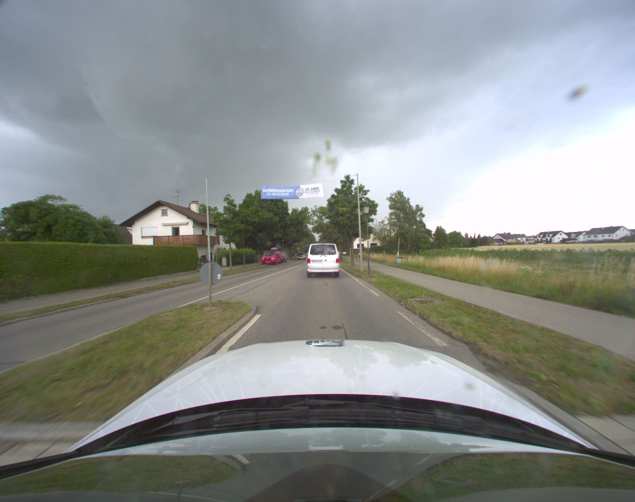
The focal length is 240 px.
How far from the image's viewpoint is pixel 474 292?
333 inches

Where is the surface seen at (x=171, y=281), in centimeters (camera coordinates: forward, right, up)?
(1351, -857, -179)

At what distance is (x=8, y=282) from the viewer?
8238 mm

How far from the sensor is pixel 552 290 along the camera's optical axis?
755 centimetres

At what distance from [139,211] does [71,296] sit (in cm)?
2464

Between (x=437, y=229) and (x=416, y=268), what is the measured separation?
52638mm

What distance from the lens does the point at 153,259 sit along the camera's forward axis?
15132 mm

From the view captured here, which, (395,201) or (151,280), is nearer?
(151,280)

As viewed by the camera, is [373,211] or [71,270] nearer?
[71,270]

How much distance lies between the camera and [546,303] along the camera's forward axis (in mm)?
6835

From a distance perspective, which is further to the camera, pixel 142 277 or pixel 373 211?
pixel 373 211

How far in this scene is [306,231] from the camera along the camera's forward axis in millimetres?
47184

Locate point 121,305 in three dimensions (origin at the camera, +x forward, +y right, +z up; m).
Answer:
(7.88, -6.64, -1.82)

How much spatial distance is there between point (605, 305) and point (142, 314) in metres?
11.8

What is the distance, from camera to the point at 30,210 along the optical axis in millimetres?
14974

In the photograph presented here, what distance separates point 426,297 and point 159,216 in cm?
3393

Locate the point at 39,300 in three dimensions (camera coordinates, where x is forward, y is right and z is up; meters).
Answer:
(8.73, -10.37, -1.84)

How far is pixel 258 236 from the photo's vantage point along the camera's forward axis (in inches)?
1005

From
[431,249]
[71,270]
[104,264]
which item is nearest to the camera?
[71,270]

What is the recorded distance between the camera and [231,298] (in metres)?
7.81

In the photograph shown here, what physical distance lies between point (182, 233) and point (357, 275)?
2613 cm

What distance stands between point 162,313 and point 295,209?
4191cm

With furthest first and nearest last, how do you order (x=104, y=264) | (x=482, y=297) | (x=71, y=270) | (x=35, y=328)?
(x=104, y=264), (x=71, y=270), (x=482, y=297), (x=35, y=328)
